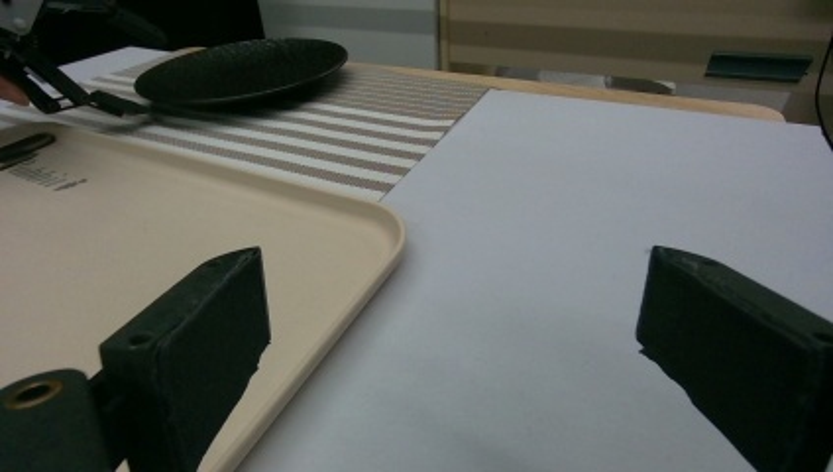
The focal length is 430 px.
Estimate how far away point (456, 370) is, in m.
0.163
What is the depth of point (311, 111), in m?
0.382
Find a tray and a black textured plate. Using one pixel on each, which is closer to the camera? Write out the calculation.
Tray: at (122, 211), depth ≈ 26.1 cm
Black textured plate: at (234, 73), depth ≈ 45.3 cm
Depths: 26.1 < 45.3
Answer: tray
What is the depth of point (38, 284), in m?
0.211
